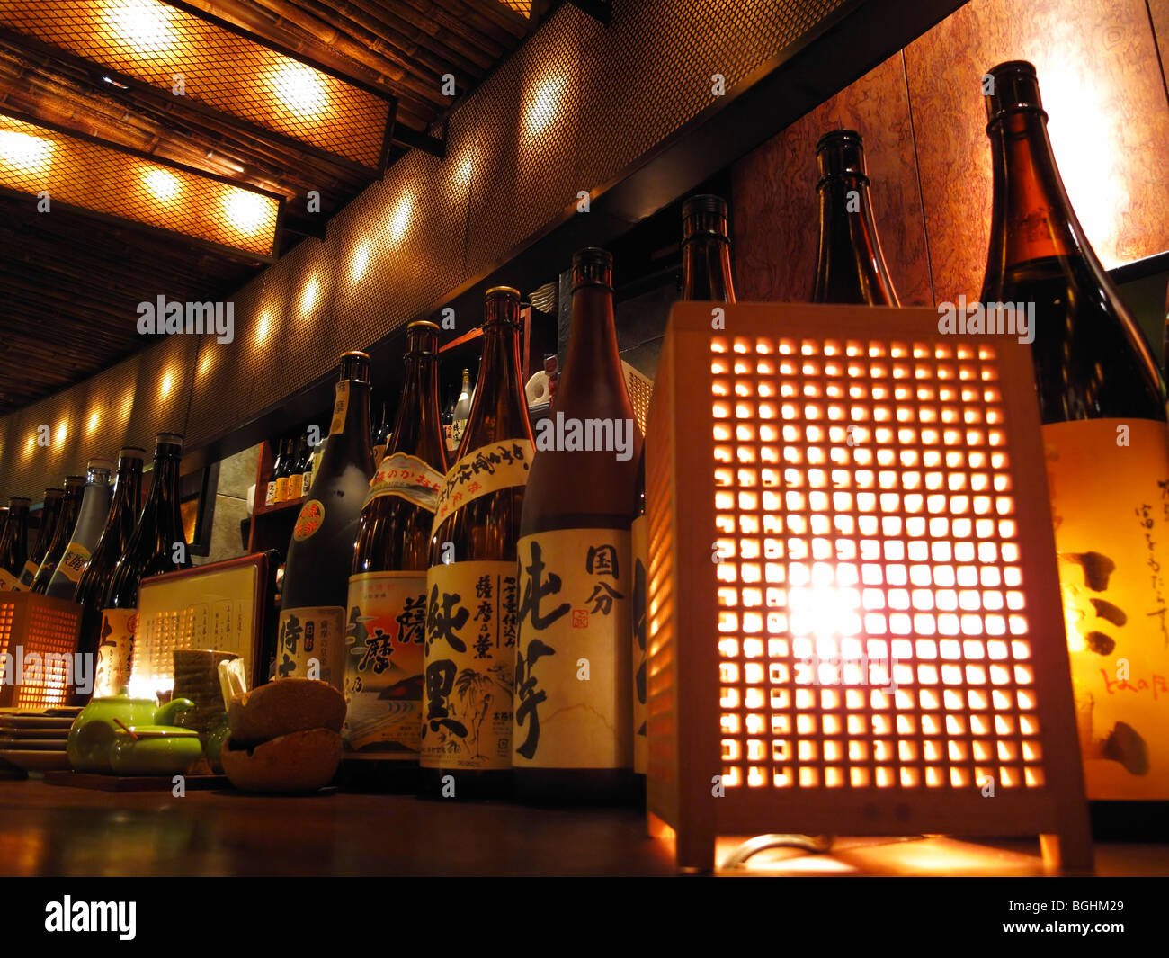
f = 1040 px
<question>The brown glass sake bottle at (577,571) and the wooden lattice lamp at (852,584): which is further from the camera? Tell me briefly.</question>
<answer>The brown glass sake bottle is further away.</answer>
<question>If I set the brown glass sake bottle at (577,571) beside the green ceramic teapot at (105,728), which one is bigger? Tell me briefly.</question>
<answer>It's the brown glass sake bottle.</answer>
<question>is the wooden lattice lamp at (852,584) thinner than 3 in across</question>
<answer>No</answer>
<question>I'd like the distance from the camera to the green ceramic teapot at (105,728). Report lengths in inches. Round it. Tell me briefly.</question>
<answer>Estimated at 35 in.</answer>
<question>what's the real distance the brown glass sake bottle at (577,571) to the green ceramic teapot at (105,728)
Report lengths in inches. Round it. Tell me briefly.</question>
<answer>About 18 in apart.</answer>
